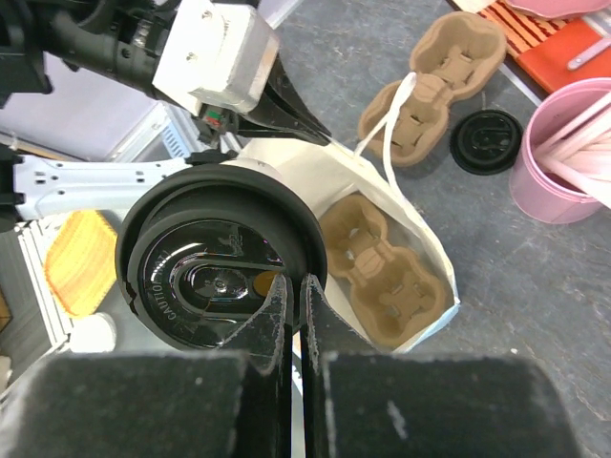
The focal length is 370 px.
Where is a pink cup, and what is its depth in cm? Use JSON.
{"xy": [546, 197], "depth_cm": 36.8}
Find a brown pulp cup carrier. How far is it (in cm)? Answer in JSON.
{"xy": [456, 56], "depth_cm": 51.6}
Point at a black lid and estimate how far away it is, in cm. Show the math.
Location: (487, 138)
Endpoints: (485, 110), (485, 175)
Span in pixels = 175 - 110 = 65 px
Physical span ≈ 8.6 cm
Distance = focal length × physical span / span in pixels = 370 × 8.6 / 65 = 49.0 cm
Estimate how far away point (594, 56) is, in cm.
45.7
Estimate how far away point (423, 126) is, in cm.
51.8
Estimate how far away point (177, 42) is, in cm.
17.3
